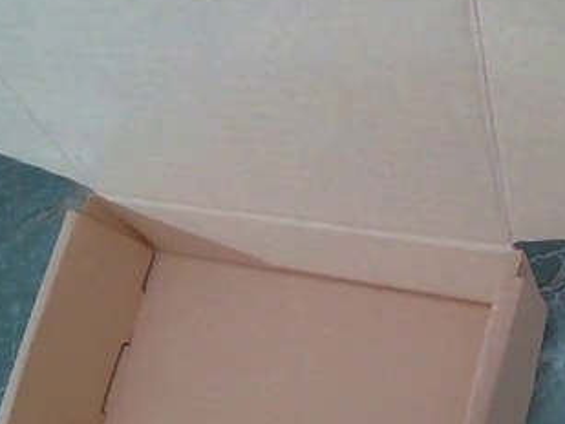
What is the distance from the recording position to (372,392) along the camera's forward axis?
220 mm

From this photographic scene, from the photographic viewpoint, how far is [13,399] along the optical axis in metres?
0.230

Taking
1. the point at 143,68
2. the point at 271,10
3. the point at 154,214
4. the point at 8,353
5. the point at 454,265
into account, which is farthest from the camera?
the point at 8,353

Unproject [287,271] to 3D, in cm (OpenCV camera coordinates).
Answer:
(0.2, 2.0, 24.7)

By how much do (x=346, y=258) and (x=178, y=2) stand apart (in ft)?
0.311

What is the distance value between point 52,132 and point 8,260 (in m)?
0.113

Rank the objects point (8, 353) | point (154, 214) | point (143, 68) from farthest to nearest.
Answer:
point (8, 353)
point (154, 214)
point (143, 68)

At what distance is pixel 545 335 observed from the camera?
203 mm

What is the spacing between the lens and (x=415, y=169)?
0.161 m

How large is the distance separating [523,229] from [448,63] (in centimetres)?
5.1

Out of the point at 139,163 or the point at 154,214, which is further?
the point at 154,214

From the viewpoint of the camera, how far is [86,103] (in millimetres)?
197

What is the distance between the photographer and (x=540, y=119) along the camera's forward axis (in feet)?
0.432

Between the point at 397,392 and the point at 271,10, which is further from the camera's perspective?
the point at 397,392

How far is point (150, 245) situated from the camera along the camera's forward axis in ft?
0.898

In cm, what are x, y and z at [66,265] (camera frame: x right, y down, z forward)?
(-6.8, 1.8, 24.2)

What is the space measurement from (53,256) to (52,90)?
64 millimetres

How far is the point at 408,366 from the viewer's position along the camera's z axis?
217mm

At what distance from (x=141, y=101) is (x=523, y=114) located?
96 millimetres

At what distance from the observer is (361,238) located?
0.661ft

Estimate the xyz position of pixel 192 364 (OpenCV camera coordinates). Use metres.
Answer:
(-0.031, 0.053, 0.253)

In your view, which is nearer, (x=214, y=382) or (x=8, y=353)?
(x=214, y=382)
